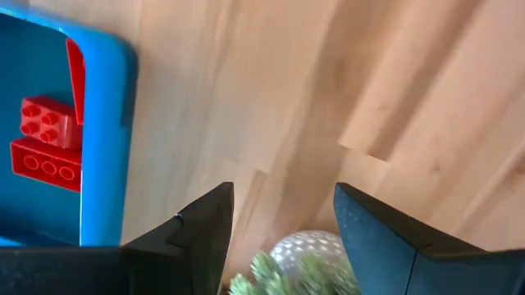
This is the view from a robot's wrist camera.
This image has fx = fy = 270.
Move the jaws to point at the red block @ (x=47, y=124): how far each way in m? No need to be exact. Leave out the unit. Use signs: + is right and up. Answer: [-0.19, +0.00]
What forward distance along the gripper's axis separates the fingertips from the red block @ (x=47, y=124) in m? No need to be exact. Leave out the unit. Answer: 0.11
